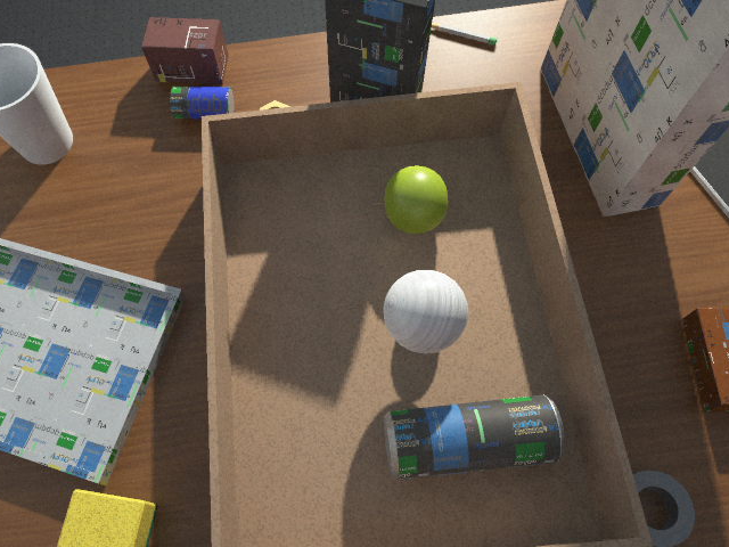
Input: distance from camera to the pencil located at column 465, row 34 (cm)?
Output: Approx. 71.7 cm.
Input: In the actual world, the pencil located at column 465, row 34 is how far from the cup located at column 24, row 117 (cm)?
Output: Approx. 46.8 cm.
Input: depth from camera for the cup located at column 24, row 117
(Unit: cm)
Output: Approx. 57.4 cm.
Input: I need to know: is the tray located at column 25, row 352 over 100 cm from the camera?
Output: Nope.
Input: From this vantage point, how far off is the spot at pixel column 129, row 32 (cm)?
Output: Approx. 181.1 cm.
Input: What's the distance from my viewpoint to the spot at pixel column 663, row 171 (cm)?
Output: Approx. 57.0 cm.
Input: When you look at this photo, can you tell me which of the two, the spot at pixel column 7, row 358 or the spot at pixel column 178, row 54, is positioned farther away from the camera that took it?
Output: The spot at pixel column 178, row 54.
Input: Need the closer of the spot at pixel column 579, row 337 and the spot at pixel column 488, row 73 to the camera.
Output: The spot at pixel column 579, row 337.
